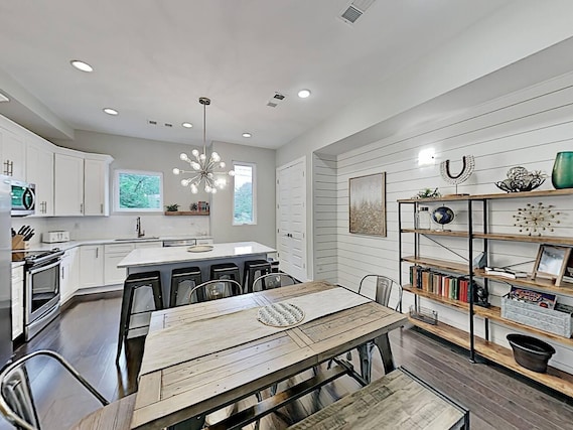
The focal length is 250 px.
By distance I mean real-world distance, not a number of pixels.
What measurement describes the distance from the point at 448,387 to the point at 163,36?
3.96m

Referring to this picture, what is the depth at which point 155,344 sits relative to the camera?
4.54 ft

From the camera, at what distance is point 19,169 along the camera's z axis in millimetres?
3353

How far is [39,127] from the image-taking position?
4.02m

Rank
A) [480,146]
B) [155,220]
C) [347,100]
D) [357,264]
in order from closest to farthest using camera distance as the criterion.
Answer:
[480,146]
[347,100]
[357,264]
[155,220]

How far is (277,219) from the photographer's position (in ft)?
19.6

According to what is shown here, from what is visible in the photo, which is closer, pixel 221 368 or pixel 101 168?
pixel 221 368

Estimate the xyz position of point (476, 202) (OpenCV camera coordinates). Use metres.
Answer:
(2.05, -0.13, 2.61)

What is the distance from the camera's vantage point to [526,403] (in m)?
1.88

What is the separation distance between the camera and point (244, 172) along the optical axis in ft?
19.1

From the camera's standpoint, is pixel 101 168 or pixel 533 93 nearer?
pixel 533 93

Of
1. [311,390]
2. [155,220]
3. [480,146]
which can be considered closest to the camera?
[311,390]

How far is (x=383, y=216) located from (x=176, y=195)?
4.42 meters

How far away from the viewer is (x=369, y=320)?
1641 mm

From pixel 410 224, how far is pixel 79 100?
495cm

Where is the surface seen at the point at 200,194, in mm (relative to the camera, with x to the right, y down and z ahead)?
(-2005, -474, 5826)

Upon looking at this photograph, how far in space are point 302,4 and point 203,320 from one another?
2448 millimetres

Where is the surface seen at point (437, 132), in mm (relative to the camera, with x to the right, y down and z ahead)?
(1844, -1005, 2965)

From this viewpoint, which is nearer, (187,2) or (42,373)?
(187,2)

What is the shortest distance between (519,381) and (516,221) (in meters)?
1.41

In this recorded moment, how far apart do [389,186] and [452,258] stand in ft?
4.17

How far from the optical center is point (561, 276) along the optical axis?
1865mm

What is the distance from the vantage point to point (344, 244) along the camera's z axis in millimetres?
4549
